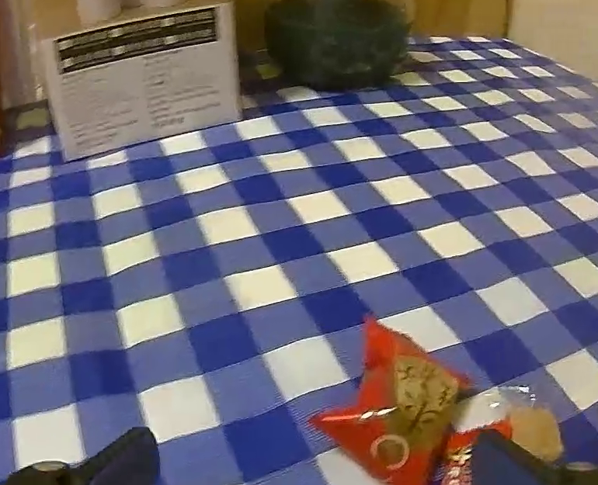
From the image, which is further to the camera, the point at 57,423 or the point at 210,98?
the point at 210,98

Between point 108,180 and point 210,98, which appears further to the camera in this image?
point 210,98

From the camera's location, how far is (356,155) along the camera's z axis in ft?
1.254

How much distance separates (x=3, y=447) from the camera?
194 millimetres

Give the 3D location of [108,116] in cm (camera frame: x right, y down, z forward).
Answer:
(-13.0, -8.8, 37.7)

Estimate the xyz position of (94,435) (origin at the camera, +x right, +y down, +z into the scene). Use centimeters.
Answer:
(-7.9, 7.2, 20.3)

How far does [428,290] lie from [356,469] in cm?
10.6

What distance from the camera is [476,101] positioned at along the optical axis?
471 mm

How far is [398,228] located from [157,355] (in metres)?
0.149

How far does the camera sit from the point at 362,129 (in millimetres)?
417

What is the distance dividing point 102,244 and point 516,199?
24.6 centimetres

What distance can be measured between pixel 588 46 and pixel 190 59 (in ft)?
1.424

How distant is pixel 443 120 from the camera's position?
437mm

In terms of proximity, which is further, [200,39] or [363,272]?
[200,39]

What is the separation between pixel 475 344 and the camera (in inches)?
9.62

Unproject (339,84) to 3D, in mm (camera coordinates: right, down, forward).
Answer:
(33, -131, 468)

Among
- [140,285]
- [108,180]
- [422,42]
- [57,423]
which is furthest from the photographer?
[422,42]

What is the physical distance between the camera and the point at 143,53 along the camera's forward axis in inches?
14.31

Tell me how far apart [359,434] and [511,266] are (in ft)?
0.492

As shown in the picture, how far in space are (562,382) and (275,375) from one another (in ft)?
0.403

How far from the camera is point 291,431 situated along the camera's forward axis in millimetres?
208

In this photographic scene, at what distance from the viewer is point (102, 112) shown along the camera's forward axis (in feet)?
1.228

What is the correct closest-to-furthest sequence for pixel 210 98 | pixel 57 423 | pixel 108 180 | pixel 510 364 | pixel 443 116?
1. pixel 57 423
2. pixel 510 364
3. pixel 108 180
4. pixel 210 98
5. pixel 443 116
